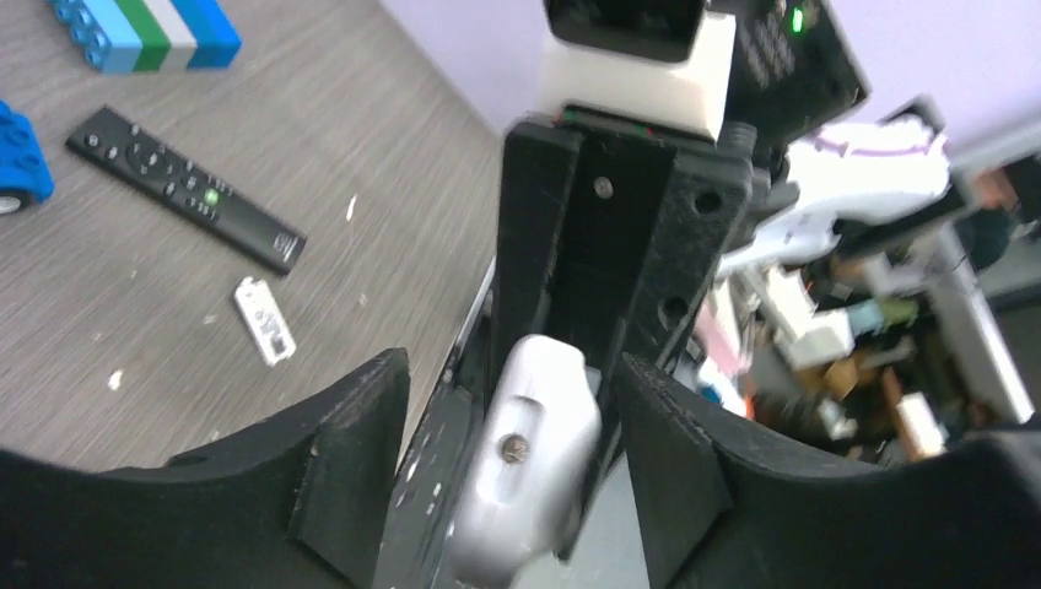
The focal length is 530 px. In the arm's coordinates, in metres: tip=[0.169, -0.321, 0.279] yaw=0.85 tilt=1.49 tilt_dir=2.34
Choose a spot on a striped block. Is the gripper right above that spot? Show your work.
Striped block: pixel (139, 36)
Going straight down, the gripper lands at: (199, 506)
Error right in the image ≈ -0.137 m
Error up in the image ≈ 0.276 m
Image right, in the arm's axes = (cos(yaw), sin(yaw)) = (cos(0.85), sin(0.85)) = (0.660, 0.751)
Image up, in the arm's axes = (-sin(yaw), cos(yaw)) = (-0.751, 0.660)
Move = error right * image right + error up * image up = -0.137 * (0.660, 0.751) + 0.276 * (-0.751, 0.660) = (-0.298, 0.079) m
Goal = tip + move = (0.169, -0.321) + (-0.298, 0.079) = (-0.129, -0.242) m
Distance to move = sqrt((-0.298)^2 + 0.079^2) = 0.308 m
Lined up (within 0.02 m)? 0.308 >= 0.02, so no
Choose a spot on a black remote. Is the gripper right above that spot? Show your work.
Black remote: pixel (109, 141)
Going straight down, the gripper lands at: (199, 506)
Error right in the image ≈ -0.123 m
Error up in the image ≈ 0.201 m
Image right, in the arm's axes = (cos(yaw), sin(yaw)) = (cos(0.85), sin(0.85)) = (0.660, 0.751)
Image up, in the arm's axes = (-sin(yaw), cos(yaw)) = (-0.751, 0.660)
Move = error right * image right + error up * image up = -0.123 * (0.660, 0.751) + 0.201 * (-0.751, 0.660) = (-0.232, 0.040) m
Goal = tip + move = (0.169, -0.321) + (-0.232, 0.040) = (-0.063, -0.281) m
Distance to move = sqrt((-0.232)^2 + 0.040^2) = 0.235 m
Lined up (within 0.02 m)? 0.235 >= 0.02, so no
